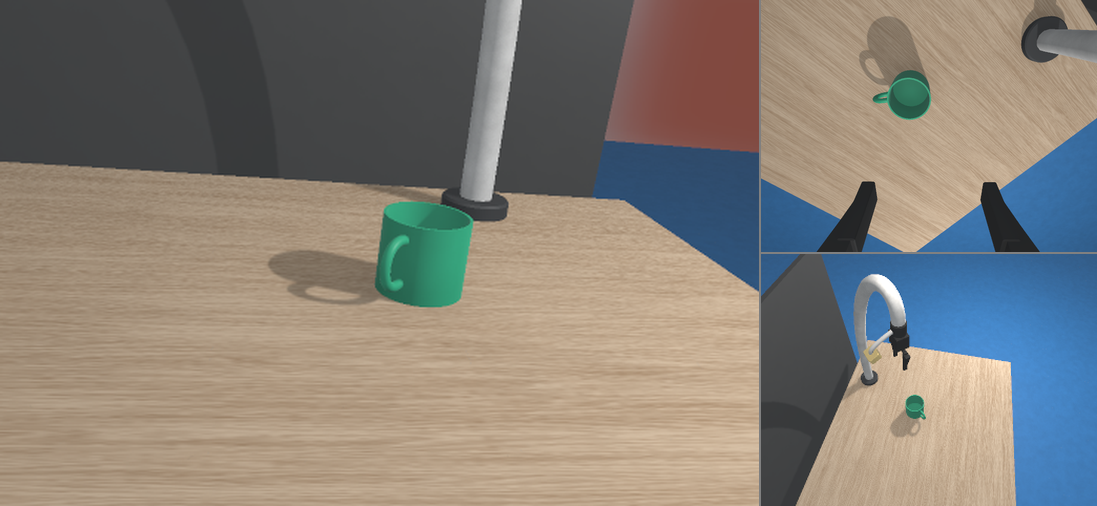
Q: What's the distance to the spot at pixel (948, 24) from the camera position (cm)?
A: 41.8 centimeters
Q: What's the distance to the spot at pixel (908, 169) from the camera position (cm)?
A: 57.7 centimeters
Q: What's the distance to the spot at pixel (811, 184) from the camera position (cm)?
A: 58.7 centimeters
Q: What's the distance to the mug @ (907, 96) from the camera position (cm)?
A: 47.7 centimeters
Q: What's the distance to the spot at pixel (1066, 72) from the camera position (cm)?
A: 47.0 centimeters
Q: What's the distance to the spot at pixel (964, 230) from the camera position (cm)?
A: 184.4 centimeters
